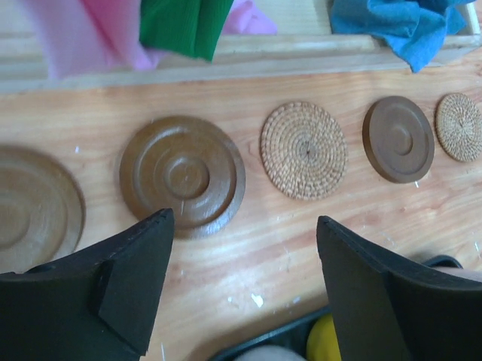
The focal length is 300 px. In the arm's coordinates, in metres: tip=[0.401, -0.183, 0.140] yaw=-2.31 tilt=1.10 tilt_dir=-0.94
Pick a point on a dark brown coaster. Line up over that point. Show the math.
Dark brown coaster: at (181, 165)
Where the gripper would land: (198, 227)
Gap right in the image ≈ -0.017 m
Gap up in the image ≈ 0.054 m
Image right, in the arm's axes = (cos(yaw), sin(yaw)) = (cos(-2.31), sin(-2.31)) = (-0.674, -0.739)
Image up, in the arm's axes = (-sin(yaw), cos(yaw)) = (0.739, -0.674)
Move = gap right · image right + gap up · image up = -0.017 · (-0.674, -0.739) + 0.054 · (0.739, -0.674) = (0.051, -0.024) m
Target = tip + move = (0.401, -0.183) + (0.051, -0.024) = (0.452, -0.207) m
Length of the move = √(0.051² + (-0.024)²) = 0.056 m
Lined up to begin with (within 0.02 m)? 0.056 ≥ 0.02, so no
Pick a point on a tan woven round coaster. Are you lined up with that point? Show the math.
Tan woven round coaster: at (303, 144)
Where the gripper would land: (198, 227)
Gap right in the image ≈ 0.109 m
Gap up in the image ≈ 0.090 m
Image right, in the arm's axes = (cos(yaw), sin(yaw)) = (cos(-2.31), sin(-2.31)) = (-0.674, -0.739)
Image up, in the arm's axes = (-sin(yaw), cos(yaw)) = (0.739, -0.674)
Move = gap right · image right + gap up · image up = 0.109 · (-0.674, -0.739) + 0.090 · (0.739, -0.674) = (-0.007, -0.141) m
Target = tip + move = (0.401, -0.183) + (-0.007, -0.141) = (0.394, -0.324) m
Length of the move = √((-0.007)² + (-0.141)²) = 0.141 m
Lined up (within 0.02 m)? 0.141 ≥ 0.02, so no
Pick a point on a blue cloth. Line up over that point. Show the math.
Blue cloth: at (414, 28)
Where the gripper would land: (198, 227)
Gap right in the image ≈ 0.201 m
Gap up in the image ≈ 0.207 m
Image right, in the arm's axes = (cos(yaw), sin(yaw)) = (cos(-2.31), sin(-2.31)) = (-0.674, -0.739)
Image up, in the arm's axes = (-sin(yaw), cos(yaw)) = (0.739, -0.674)
Move = gap right · image right + gap up · image up = 0.201 · (-0.674, -0.739) + 0.207 · (0.739, -0.674) = (0.017, -0.288) m
Target = tip + move = (0.401, -0.183) + (0.017, -0.288) = (0.418, -0.471) m
Length of the move = √(0.017² + (-0.288)²) = 0.289 m
Lined up to begin with (within 0.02 m)? 0.289 ≥ 0.02, so no
